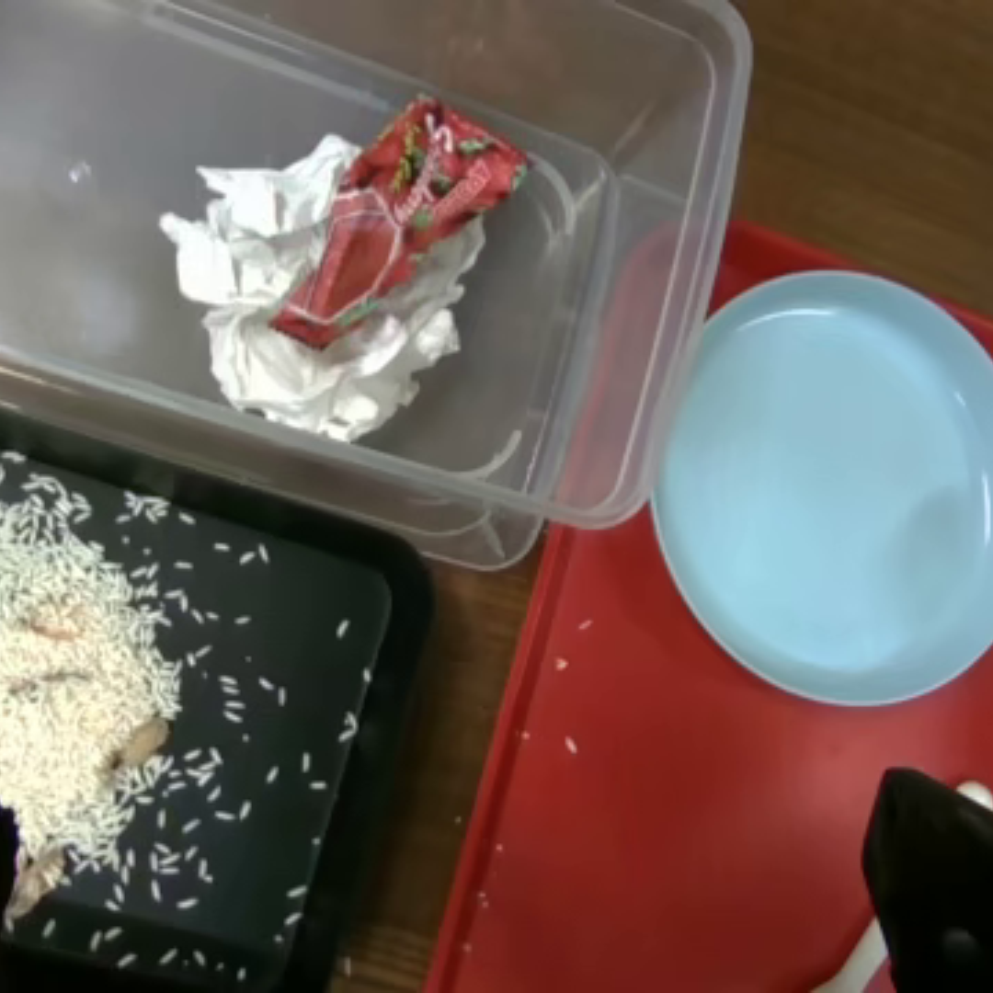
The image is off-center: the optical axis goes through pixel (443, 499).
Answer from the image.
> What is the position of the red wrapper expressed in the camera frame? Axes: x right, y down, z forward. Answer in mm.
-2, -128, 352
